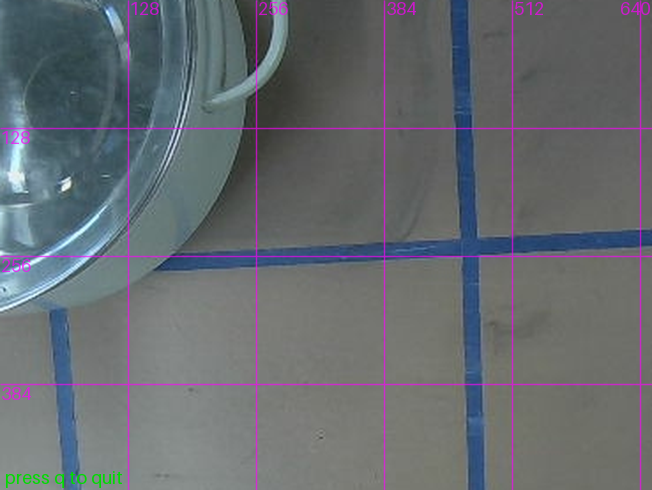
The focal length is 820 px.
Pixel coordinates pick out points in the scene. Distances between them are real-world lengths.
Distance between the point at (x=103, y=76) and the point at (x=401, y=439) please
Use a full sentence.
Taking depth into account, the point at (x=103, y=76) and the point at (x=401, y=439) are 10.2 inches apart.
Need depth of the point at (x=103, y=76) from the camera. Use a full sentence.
The estimated depth of the point at (x=103, y=76) from the camera is 14.8 inches.
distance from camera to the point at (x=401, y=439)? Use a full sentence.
The distance from the camera to the point at (x=401, y=439) is 18.9 inches.
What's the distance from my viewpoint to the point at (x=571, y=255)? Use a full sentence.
From the viewpoint of this photo, the point at (x=571, y=255) is 18.5 inches away.
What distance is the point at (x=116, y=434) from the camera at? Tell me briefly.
The depth of the point at (x=116, y=434) is 19.4 inches.
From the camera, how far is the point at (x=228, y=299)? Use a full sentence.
The camera is separated from the point at (x=228, y=299) by 19.1 inches.
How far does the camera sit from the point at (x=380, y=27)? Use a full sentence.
In this image, the depth of the point at (x=380, y=27) is roughly 18.6 inches.
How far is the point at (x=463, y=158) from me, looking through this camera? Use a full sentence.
In camera coordinates, the point at (x=463, y=158) has a depth of 18.6 inches.
